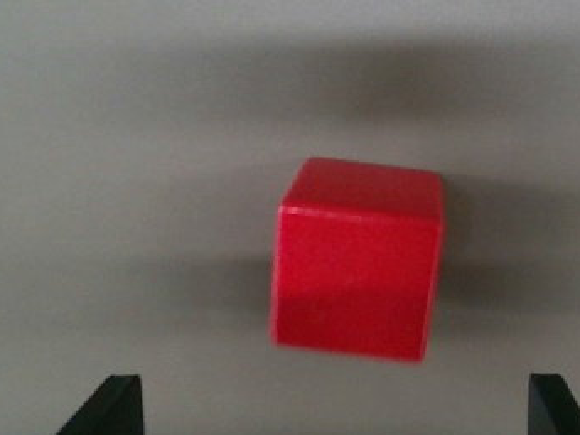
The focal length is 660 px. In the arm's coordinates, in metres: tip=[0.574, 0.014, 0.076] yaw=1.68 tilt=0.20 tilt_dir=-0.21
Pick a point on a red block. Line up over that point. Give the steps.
Red block: at (359, 235)
Where the gripper would land: (352, 308)
Offset right in the picture ≈ 0.003 m
Offset up in the picture ≈ 0.024 m
Picture right, in the arm's axes = (cos(yaw), sin(yaw)) = (cos(1.68), sin(1.68)) = (-0.109, 0.994)
Picture up, in the arm's axes = (-sin(yaw), cos(yaw)) = (-0.994, -0.109)
Move = offset right · picture right + offset up · picture up = 0.003 · (-0.109, 0.994) + 0.024 · (-0.994, -0.109) = (-0.024, 0.000) m
New position = tip + move = (0.574, 0.014) + (-0.024, 0.000) = (0.550, 0.014) m
Length of the move = √((-0.024)² + 0.000²) = 0.024 m
Lined up already (within 0.02 m)? 0.024 ≥ 0.02, so no
